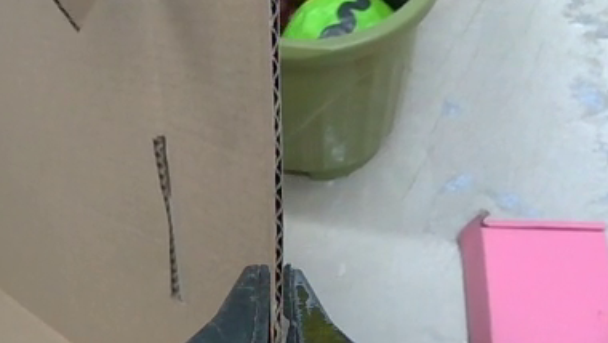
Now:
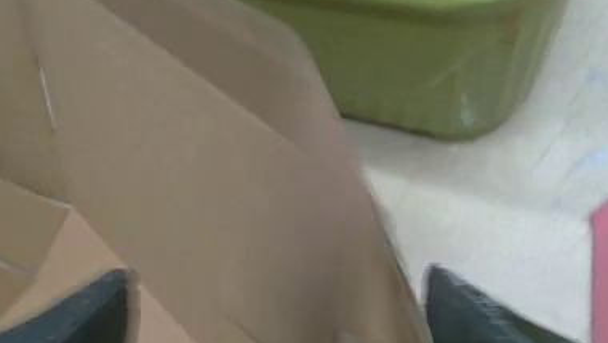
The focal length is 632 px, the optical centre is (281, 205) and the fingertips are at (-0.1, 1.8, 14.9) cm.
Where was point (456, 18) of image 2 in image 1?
[315, 67]
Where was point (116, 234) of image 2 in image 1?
[7, 279]
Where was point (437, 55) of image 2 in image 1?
[302, 101]
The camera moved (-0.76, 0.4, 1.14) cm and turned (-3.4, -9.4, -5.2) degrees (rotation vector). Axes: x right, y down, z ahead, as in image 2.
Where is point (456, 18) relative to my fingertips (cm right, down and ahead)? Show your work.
Match in image 1: (315, 67)
Lens distortion: small, but the parallax is too slight for a reliable depth
Depth ≈ 31.7 cm
Right of the camera = (x − centre x) × depth / focal length = (456 − 281) × 31.7 / 632 = 8.8 cm
Down from the camera = (y − centre y) × depth / focal length = (18 − 205) × 31.7 / 632 = -9.4 cm
Offset = (right, down, depth) − fingertips = (8.8, -9.4, 31.7) − (-0.1, 1.8, 14.9) = (8.9, -11.2, 16.8) cm
Between the fingers? no
